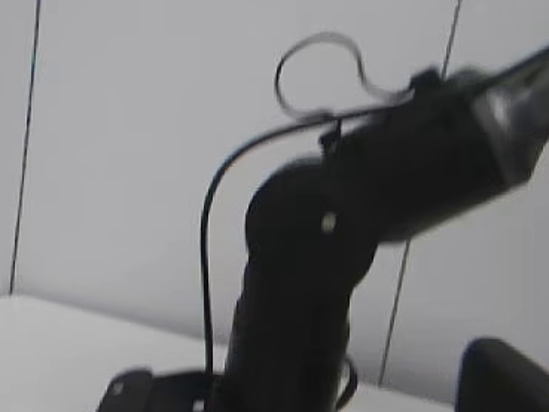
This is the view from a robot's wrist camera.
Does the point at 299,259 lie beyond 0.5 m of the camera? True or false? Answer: False.
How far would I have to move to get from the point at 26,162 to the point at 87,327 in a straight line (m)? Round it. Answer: Roughly 0.18 m.
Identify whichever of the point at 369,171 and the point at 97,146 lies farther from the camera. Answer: The point at 97,146.
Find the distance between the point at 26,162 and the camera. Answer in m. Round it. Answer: Roughly 0.71 m.
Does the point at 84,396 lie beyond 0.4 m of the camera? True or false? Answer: True.
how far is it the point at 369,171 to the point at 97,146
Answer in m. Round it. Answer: Roughly 0.45 m.
